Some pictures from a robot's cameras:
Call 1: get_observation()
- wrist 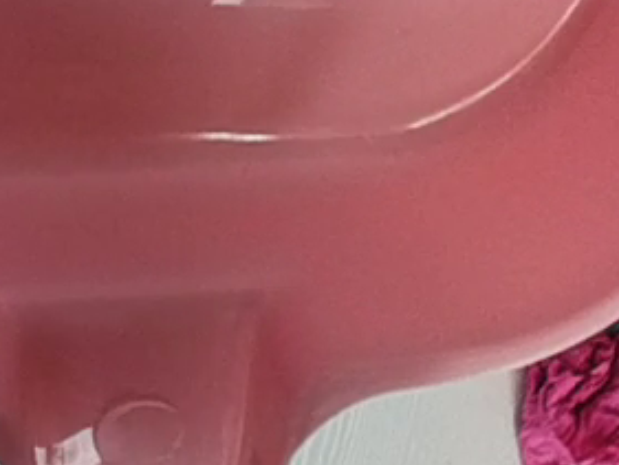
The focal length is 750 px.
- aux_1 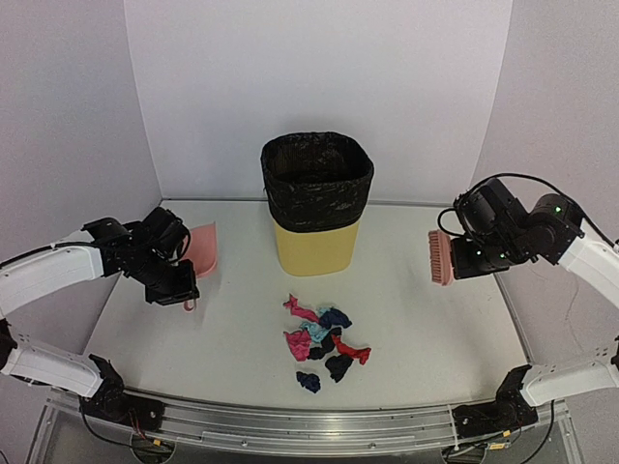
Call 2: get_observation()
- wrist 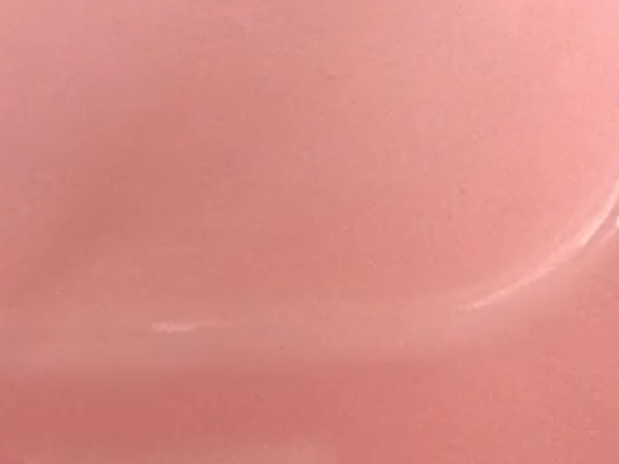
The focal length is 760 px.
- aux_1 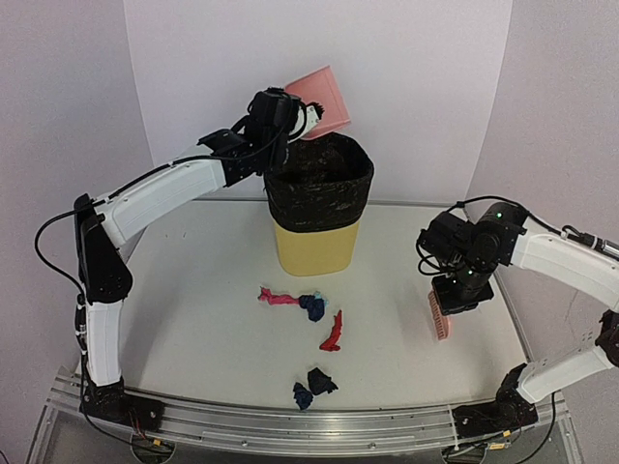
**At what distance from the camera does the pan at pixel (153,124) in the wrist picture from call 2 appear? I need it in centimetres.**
It's about 7.5 cm away.

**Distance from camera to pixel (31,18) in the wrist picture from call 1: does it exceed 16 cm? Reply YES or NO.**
NO

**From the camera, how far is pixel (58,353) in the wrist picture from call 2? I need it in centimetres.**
Estimated at 7.9 cm.

